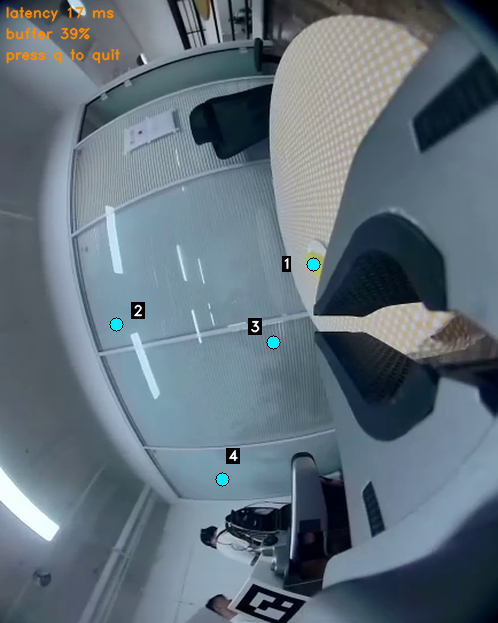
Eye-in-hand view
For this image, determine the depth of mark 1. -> Mark 1 lies at roughly 57.7 centimetres from the camera.
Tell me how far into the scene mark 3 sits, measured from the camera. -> The estimated depth of mark 3 from the camera is 116.2 centimetres.
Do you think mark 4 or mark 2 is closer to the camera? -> Of mark 4 and mark 2, the lower depth value goes to mark 2.
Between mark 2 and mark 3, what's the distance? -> The distance from mark 2 to mark 3 is 119.6 centimetres.
